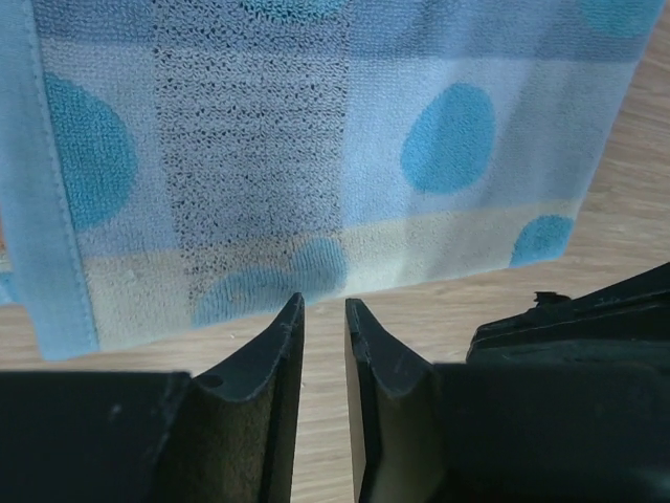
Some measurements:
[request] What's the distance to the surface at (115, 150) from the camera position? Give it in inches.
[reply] I'd say 5.3 in.
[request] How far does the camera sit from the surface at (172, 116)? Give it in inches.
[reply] About 5.4 in.
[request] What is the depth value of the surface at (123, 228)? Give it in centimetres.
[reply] 14.6 cm or so.
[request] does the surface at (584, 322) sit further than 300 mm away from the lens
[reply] Nope.
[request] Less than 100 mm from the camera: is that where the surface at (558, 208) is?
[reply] Nope.
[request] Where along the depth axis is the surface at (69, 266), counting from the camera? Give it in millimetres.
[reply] Around 141 mm.
